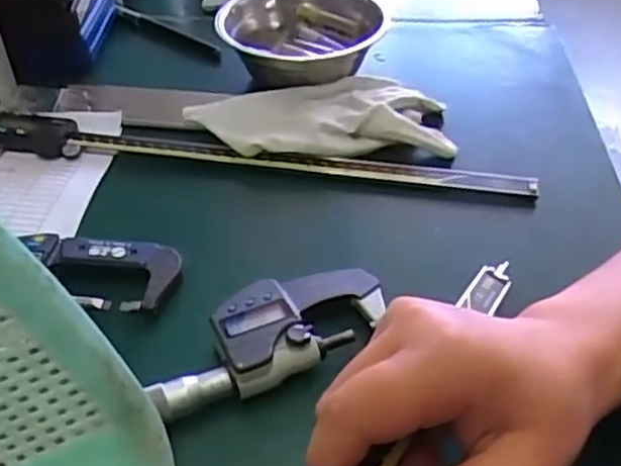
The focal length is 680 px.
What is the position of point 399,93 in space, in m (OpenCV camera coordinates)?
(0.063, -0.098, 0.486)

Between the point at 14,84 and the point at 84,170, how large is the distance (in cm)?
11.7

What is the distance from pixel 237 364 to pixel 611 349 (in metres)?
0.154

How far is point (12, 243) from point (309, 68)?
0.965 feet

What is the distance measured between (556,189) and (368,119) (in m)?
0.127

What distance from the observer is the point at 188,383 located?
304mm

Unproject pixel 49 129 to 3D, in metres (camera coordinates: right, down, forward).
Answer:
(-0.177, -0.070, 0.457)

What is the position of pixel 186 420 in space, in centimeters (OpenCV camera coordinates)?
(-5.7, 8.5, 30.3)

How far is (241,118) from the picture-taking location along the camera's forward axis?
1.506 feet

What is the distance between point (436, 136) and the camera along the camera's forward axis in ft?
1.502

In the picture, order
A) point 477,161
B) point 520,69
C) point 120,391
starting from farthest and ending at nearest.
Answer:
point 520,69, point 477,161, point 120,391

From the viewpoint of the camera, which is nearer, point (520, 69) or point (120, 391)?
point (120, 391)

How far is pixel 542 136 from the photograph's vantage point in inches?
18.69

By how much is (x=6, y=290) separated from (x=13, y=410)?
0.199 ft

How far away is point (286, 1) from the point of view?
54.3 cm

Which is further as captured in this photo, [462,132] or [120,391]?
[462,132]

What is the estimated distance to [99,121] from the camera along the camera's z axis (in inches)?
18.86

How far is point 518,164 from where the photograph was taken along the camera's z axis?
1.448 ft

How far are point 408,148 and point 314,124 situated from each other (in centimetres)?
6.4

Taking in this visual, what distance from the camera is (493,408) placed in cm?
21.2

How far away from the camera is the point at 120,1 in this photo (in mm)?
606

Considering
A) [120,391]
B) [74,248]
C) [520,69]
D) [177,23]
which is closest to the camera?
[120,391]

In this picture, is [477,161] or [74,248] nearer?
[74,248]
